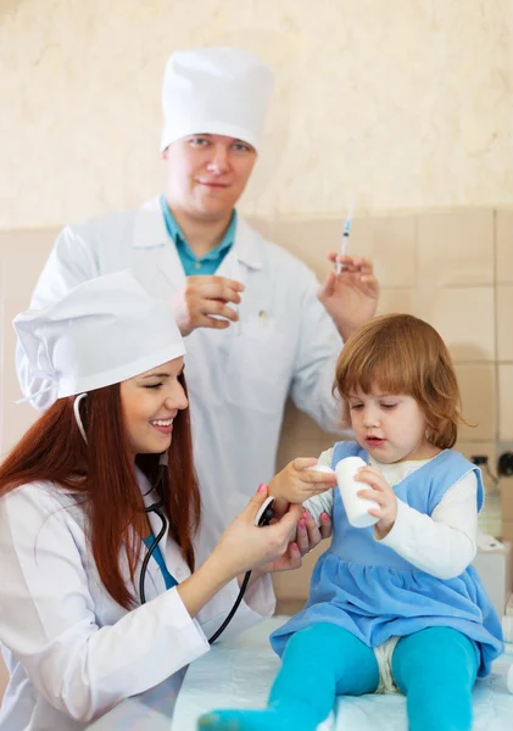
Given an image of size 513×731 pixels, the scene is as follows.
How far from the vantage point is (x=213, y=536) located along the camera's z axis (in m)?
2.34

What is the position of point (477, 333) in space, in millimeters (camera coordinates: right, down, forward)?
(596, -87, 2404)

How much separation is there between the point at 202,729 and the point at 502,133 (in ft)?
6.05

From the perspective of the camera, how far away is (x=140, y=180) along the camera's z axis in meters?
2.61

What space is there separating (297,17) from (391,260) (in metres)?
0.74

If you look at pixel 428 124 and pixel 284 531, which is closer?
pixel 284 531

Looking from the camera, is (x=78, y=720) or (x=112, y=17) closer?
(x=78, y=720)

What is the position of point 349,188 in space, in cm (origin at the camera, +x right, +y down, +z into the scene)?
(26, -49, 248)

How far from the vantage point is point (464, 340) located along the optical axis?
7.90ft

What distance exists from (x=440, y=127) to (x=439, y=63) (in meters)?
0.17

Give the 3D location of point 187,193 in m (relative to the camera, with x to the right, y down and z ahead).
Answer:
(-0.18, -0.46, 2.37)

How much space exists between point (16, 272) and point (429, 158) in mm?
1240

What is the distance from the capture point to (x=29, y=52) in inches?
105

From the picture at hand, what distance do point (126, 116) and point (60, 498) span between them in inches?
54.5

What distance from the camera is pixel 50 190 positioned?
105 inches

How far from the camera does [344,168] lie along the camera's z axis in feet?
8.14

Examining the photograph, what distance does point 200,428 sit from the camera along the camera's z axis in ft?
7.77

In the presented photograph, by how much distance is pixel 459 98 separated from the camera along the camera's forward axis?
7.93 feet

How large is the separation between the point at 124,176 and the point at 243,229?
1.45ft

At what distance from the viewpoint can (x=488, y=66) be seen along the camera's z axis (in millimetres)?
2406
